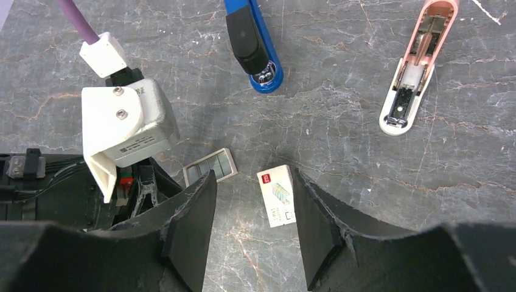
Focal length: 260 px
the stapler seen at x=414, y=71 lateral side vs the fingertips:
Right
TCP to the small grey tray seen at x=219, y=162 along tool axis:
8.8 cm
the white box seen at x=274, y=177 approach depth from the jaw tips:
5.5 cm
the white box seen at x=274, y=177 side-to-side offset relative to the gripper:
Right by 1.9 cm
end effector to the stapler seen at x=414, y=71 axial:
10.8 cm
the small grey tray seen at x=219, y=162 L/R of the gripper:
Left
